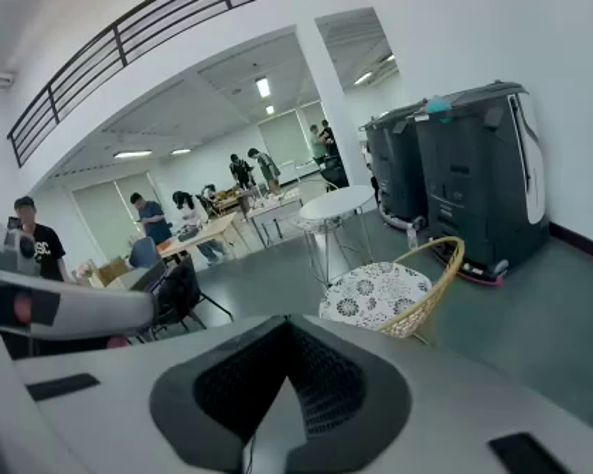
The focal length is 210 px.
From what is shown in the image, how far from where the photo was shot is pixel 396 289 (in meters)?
0.76

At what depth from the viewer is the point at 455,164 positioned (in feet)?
3.12

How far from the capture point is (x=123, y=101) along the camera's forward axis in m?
1.93

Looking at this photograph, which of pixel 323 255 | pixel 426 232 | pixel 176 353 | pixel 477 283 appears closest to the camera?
pixel 176 353

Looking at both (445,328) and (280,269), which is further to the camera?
(280,269)

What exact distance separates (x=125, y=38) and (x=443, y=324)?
13.606ft

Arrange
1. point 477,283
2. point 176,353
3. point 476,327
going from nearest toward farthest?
point 176,353 < point 476,327 < point 477,283

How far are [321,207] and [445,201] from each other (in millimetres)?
774

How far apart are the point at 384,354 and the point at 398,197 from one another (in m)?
1.92

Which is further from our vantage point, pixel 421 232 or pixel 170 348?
pixel 421 232

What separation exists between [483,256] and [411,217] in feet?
2.39

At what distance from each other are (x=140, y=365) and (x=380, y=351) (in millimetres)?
81

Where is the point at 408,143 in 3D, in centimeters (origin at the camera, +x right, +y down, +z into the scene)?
(85.5, -68.9, 142.6)

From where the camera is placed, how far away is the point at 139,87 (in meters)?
1.87

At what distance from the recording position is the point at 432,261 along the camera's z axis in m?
1.43

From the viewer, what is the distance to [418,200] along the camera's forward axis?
5.290 feet

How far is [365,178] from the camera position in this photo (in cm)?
227.6

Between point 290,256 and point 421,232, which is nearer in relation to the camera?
point 421,232

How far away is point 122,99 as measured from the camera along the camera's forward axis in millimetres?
1916

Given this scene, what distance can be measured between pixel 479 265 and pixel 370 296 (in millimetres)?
850

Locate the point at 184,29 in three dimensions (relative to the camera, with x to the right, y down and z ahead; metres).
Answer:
(-1.277, -2.322, 1.591)

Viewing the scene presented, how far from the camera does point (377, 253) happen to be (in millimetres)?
1804

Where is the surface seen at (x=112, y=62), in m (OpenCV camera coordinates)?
(-2.352, -2.131, 1.653)
